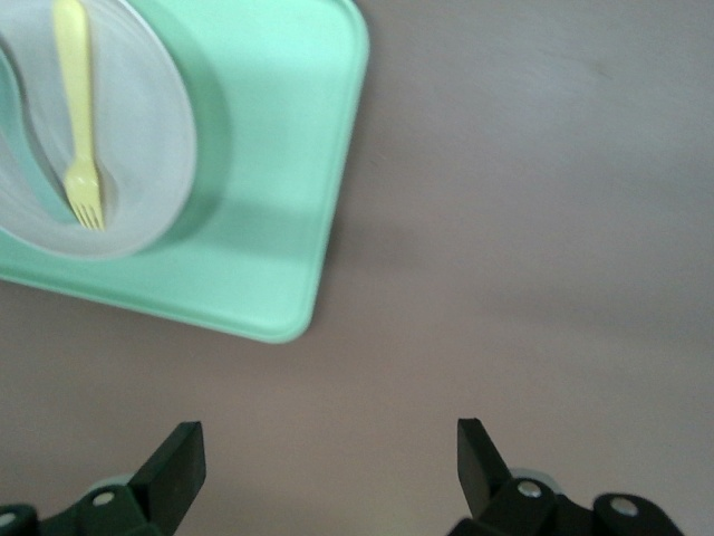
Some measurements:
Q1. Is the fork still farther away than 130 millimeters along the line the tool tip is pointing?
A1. yes

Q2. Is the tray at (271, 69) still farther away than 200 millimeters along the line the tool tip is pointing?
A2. no

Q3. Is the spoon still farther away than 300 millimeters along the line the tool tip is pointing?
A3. no

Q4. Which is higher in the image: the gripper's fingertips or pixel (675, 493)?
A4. The gripper's fingertips are higher in the image.

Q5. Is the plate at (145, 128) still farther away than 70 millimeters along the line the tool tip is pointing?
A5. yes

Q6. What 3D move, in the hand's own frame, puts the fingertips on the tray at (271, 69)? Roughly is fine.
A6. You'd move 47 millimeters left, 178 millimeters up and 147 millimeters forward.

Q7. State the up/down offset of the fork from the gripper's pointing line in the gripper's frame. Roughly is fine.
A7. You need 103 millimeters up.

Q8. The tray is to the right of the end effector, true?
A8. no

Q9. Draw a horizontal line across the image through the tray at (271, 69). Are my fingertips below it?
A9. Yes.

